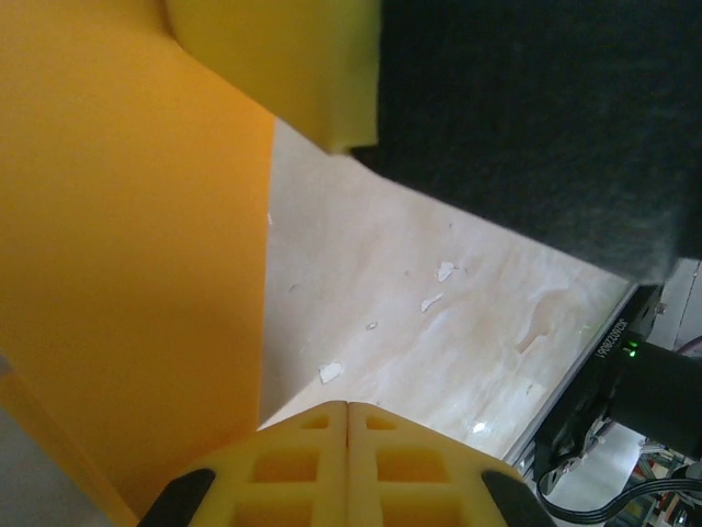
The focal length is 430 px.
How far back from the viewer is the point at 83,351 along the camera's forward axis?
6.6 centimetres

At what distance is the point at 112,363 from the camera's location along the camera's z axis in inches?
2.73

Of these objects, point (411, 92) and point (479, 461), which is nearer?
point (411, 92)

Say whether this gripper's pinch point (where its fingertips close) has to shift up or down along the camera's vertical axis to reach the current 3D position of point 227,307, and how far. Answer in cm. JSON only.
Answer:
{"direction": "up", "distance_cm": 2.7}

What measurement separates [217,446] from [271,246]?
0.143ft

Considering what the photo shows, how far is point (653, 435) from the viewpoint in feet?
0.92

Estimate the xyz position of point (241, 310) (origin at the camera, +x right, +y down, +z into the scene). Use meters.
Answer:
(-0.020, 0.008, 0.084)

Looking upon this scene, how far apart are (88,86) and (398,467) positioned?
0.244ft

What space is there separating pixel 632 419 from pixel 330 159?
1.014 feet

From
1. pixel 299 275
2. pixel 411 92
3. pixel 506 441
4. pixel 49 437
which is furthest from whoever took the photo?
pixel 506 441

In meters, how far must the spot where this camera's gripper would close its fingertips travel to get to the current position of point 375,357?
0.03

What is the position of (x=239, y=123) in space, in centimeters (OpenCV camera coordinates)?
(-1.7, -2.4, 7.2)

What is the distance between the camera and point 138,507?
8.1 cm

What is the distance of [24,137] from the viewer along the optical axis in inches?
2.09

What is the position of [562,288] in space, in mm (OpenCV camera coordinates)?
(105, 10, 207)

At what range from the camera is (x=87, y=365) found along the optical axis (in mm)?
67

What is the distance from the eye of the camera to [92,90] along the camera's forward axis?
0.185 feet

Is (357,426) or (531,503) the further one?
(357,426)

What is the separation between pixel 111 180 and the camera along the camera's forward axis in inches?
2.41

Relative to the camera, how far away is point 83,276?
2.47 inches

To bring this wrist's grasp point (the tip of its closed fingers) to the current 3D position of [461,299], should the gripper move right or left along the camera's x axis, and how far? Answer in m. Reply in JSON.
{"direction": "right", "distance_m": 0.038}

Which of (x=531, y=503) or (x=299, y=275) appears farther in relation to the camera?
(x=299, y=275)

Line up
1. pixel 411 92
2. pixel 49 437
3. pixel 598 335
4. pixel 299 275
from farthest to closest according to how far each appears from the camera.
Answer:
1. pixel 598 335
2. pixel 299 275
3. pixel 49 437
4. pixel 411 92

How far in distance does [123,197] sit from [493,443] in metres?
0.20

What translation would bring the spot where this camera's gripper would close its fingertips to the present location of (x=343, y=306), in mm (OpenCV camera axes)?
(-1, -25, 10)

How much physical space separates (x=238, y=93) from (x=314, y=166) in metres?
0.02
